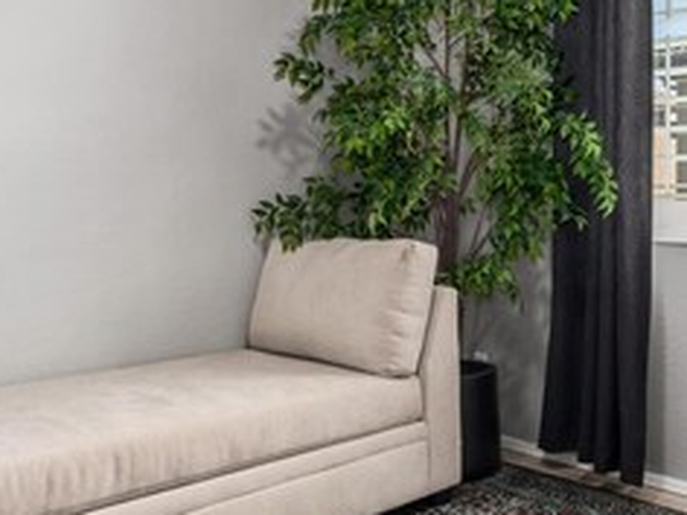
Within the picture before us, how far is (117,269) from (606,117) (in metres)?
1.69

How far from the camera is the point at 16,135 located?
9.16 ft

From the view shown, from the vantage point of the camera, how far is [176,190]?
124 inches

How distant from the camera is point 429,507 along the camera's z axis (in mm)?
2882

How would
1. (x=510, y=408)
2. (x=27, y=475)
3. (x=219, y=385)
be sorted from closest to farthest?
(x=27, y=475)
(x=219, y=385)
(x=510, y=408)

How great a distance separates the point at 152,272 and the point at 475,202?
113cm

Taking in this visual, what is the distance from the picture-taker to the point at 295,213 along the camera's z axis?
10.7 ft

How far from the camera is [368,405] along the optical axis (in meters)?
2.64

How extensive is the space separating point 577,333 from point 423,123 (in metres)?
0.93

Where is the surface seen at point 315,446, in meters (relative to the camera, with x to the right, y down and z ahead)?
(-0.06, 0.52, 2.53)

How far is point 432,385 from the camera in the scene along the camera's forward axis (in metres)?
2.82

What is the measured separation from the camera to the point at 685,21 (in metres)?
2.77

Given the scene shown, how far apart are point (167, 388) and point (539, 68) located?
4.98 ft

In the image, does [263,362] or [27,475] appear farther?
[263,362]

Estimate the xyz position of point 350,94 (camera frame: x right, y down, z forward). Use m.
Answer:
(0.04, -0.56, 3.02)

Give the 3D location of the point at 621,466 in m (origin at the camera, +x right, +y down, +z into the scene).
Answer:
(0.95, 0.70, 2.91)

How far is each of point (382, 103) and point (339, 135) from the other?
18cm

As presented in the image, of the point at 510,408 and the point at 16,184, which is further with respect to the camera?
the point at 510,408

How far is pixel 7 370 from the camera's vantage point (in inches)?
111

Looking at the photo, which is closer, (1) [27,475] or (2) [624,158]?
(1) [27,475]

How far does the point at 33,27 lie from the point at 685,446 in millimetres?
2459

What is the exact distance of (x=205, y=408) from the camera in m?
2.37

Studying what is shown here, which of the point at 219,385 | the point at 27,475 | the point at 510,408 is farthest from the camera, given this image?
the point at 510,408
